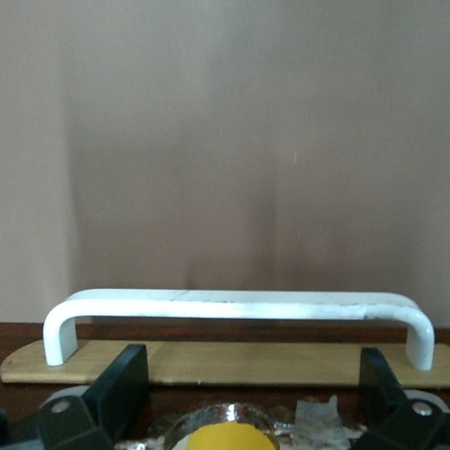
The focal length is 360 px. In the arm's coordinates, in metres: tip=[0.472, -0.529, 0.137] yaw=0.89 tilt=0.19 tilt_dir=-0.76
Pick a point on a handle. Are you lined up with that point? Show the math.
Handle: at (95, 302)
Spot straight below the gripper: (252, 366)
Gap right in the picture: about -0.078 m
Gap up in the picture: about 0.023 m
Picture right, in the arm's axes = (cos(yaw), sin(yaw)) = (cos(0.89), sin(0.89)) = (0.629, 0.777)
Picture up, in the arm's axes = (-sin(yaw), cos(yaw)) = (-0.777, 0.629)
Move = gap right * picture right + gap up * picture up = -0.078 * (0.629, 0.777) + 0.023 * (-0.777, 0.629) = (-0.067, -0.046) m
Target = tip + move = (0.472, -0.529) + (-0.067, -0.046) = (0.405, -0.575) m
Length of the move = sqrt((-0.067)^2 + (-0.046)^2) = 0.081 m
Lined up (within 0.02 m)? 0.081 >= 0.02, so no
